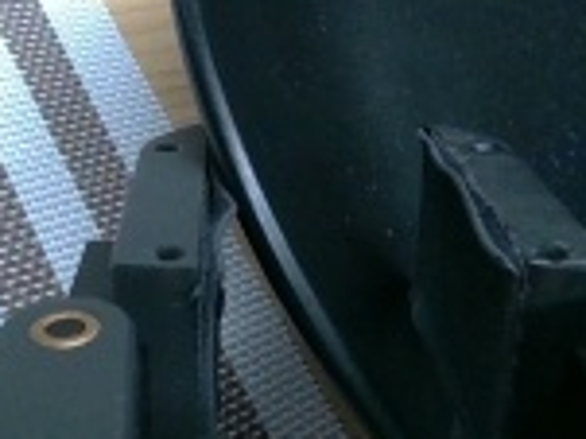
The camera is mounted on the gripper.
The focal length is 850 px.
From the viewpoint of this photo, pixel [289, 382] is 156 mm away.
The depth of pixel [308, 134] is 131 mm.
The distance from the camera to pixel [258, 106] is 118 mm.
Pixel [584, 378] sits 78 mm from the camera.
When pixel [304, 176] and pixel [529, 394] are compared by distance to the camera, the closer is pixel [529, 394].
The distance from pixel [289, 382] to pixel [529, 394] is 80 mm.
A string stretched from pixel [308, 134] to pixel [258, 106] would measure 15 mm.
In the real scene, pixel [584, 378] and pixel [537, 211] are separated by 17 mm, point to point.
